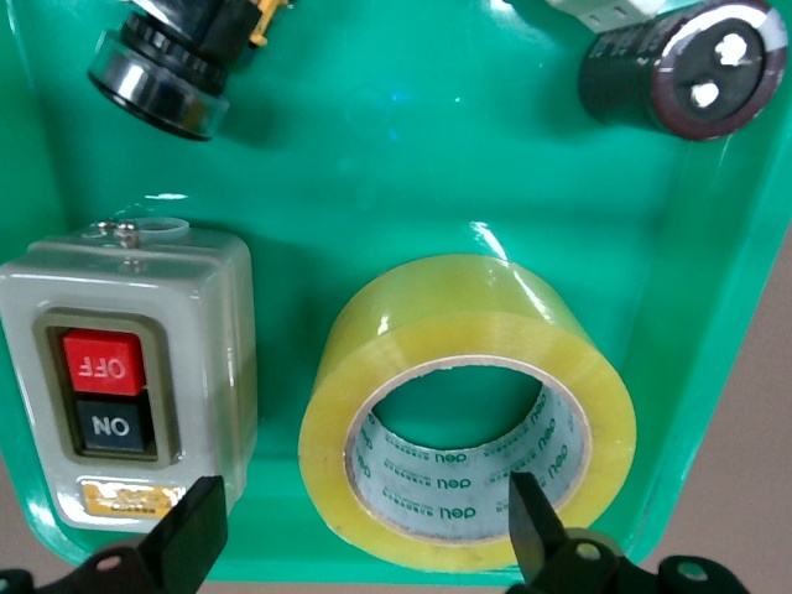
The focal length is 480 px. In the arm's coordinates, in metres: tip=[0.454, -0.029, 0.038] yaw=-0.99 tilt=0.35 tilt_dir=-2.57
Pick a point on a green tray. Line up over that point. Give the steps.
Green tray: pixel (394, 130)
Going straight down, the gripper lands at: (370, 466)
Offset right in the picture ~ 0.010 m
Offset up in the picture ~ 0.110 m
Picture right, in the arm's axes = (cos(yaw), sin(yaw)) = (cos(-0.99), sin(-0.99)) = (0.549, -0.836)
Picture up, in the arm's axes = (-sin(yaw), cos(yaw)) = (0.836, 0.549)
Move = offset right * picture right + offset up * picture up = 0.010 * (0.549, -0.836) + 0.110 * (0.836, 0.549) = (0.097, 0.052) m
Target = tip + move = (0.454, -0.029) + (0.097, 0.052) = (0.551, 0.023) m
Distance to move = sqrt(0.097**2 + 0.052**2) = 0.110 m
Already lined up (within 0.02 m)? 0.110 >= 0.02, so no
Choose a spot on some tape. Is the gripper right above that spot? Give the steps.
Tape: pixel (425, 507)
Going straight down, the gripper lands at: (370, 466)
Offset right in the picture ~ 0.019 m
Offset up in the picture ~ -0.027 m
Picture right, in the arm's axes = (cos(yaw), sin(yaw)) = (cos(-0.99), sin(-0.99)) = (0.549, -0.836)
Picture up, in the arm's axes = (-sin(yaw), cos(yaw)) = (0.836, 0.549)
Move = offset right * picture right + offset up * picture up = 0.019 * (0.549, -0.836) + (-0.027) * (0.836, 0.549) = (-0.012, -0.031) m
Target = tip + move = (0.454, -0.029) + (-0.012, -0.031) = (0.442, -0.060) m
Distance to move = sqrt((-0.012)**2 + (-0.031)**2) = 0.033 m
Lined up (within 0.02 m)? 0.033 >= 0.02, so no
